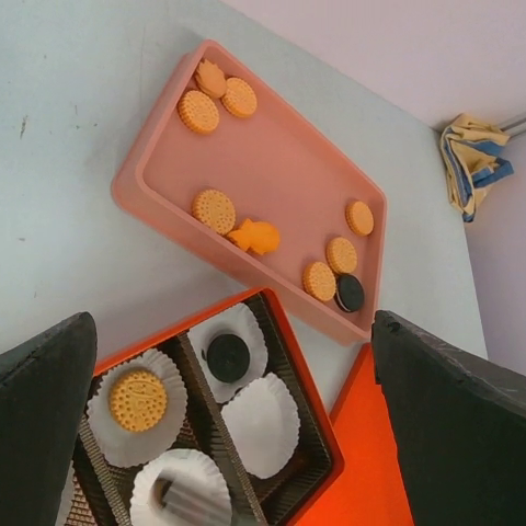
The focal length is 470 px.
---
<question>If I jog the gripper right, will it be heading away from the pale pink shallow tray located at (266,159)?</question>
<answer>no</answer>
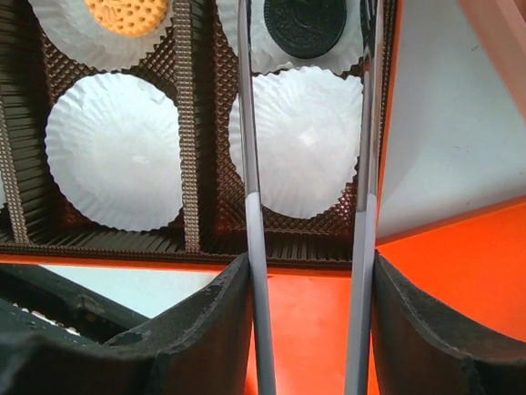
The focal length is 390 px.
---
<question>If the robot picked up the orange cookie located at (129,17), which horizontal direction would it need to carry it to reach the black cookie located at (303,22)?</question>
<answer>right</answer>
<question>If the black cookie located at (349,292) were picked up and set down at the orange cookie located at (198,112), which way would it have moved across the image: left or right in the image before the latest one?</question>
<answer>left</answer>
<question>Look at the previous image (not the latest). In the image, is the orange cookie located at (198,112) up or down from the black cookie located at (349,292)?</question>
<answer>up</answer>
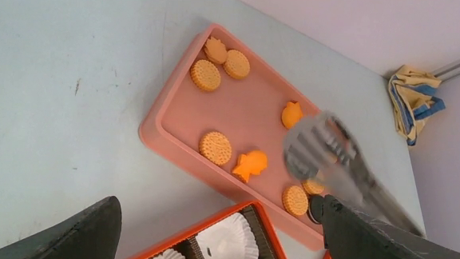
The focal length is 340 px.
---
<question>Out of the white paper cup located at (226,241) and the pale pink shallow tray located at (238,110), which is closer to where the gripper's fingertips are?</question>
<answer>the white paper cup</answer>
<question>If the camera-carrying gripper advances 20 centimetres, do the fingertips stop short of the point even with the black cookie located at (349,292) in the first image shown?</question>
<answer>yes</answer>
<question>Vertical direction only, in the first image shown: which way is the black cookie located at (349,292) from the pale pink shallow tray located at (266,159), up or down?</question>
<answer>down</answer>
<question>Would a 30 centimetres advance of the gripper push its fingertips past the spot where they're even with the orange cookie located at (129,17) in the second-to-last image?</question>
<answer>yes</answer>
